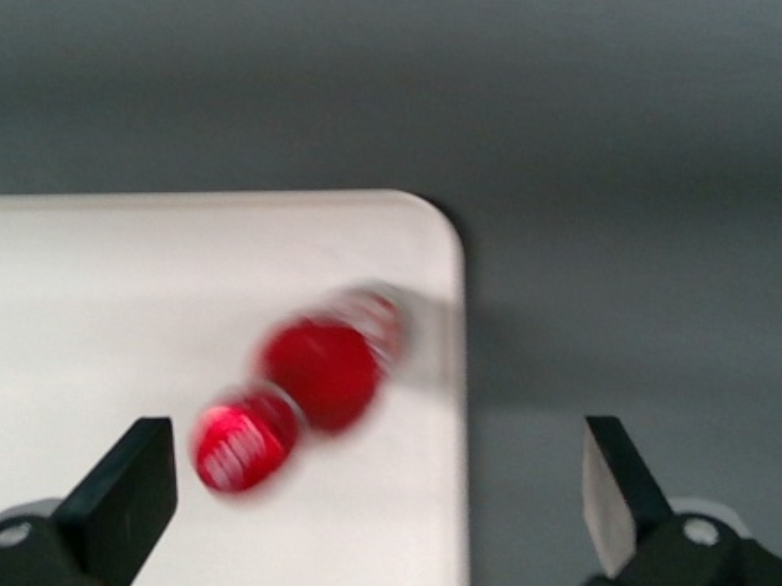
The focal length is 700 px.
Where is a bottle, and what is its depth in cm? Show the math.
Pixel: (320, 367)
Opposite edges: (268, 337), (327, 434)
Size in pixels = sqrt((327 - 268)**2 + (434 - 337)**2) = 114 px
Physical size ~ 4.2 cm
Distance from the camera = focal length * physical size / size in pixels = 700 * 4.2 / 114 = 25.8 cm
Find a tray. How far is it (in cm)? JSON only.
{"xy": [8, 331], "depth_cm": 39.0}
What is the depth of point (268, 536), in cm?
37.1
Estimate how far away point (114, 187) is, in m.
0.385
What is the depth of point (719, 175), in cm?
35.1
